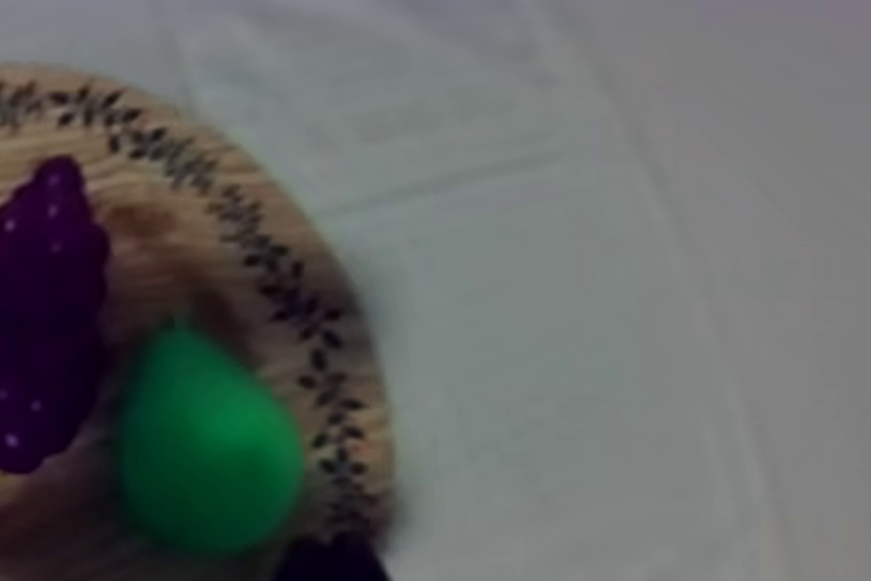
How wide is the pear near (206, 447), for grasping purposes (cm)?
About 6.2 centimeters.
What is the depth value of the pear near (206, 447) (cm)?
About 23.5 centimeters.
